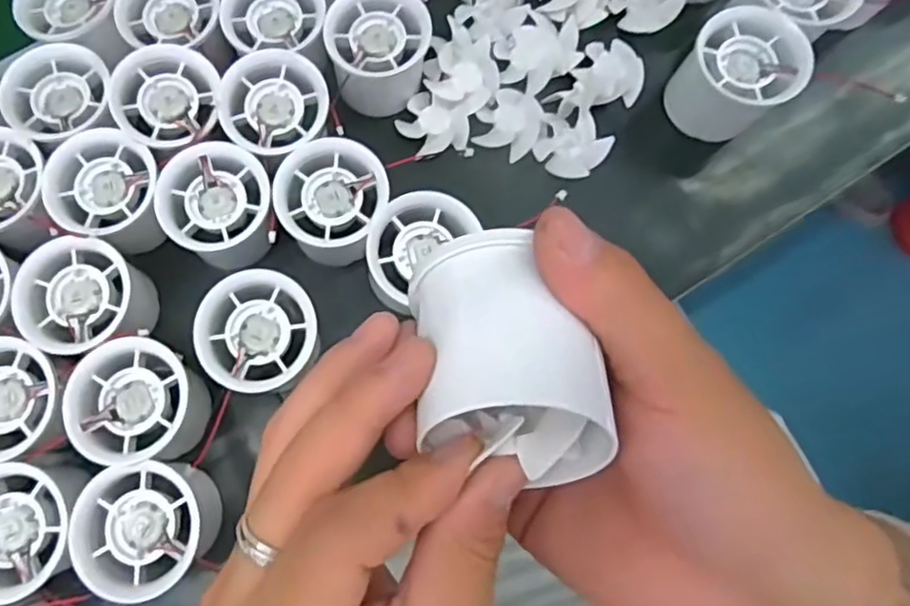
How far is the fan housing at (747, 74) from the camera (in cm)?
36.2
